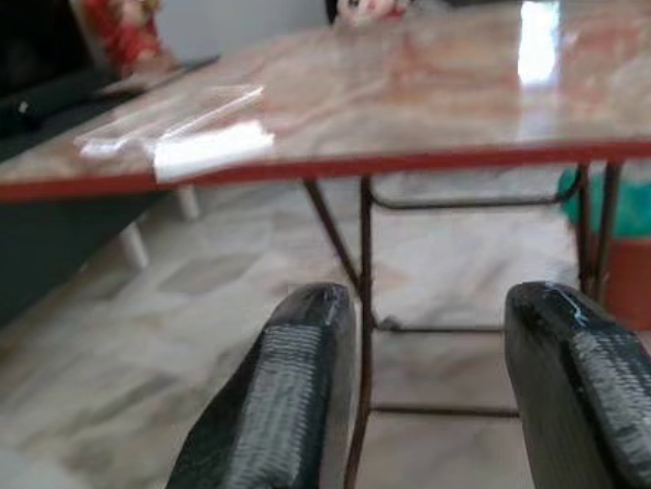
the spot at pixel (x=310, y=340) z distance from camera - 73 mm.
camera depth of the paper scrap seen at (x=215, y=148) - 524 mm.
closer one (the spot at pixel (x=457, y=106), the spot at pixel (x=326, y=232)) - The spot at pixel (x=457, y=106).
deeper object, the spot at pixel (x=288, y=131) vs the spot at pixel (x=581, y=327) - The spot at pixel (x=288, y=131).
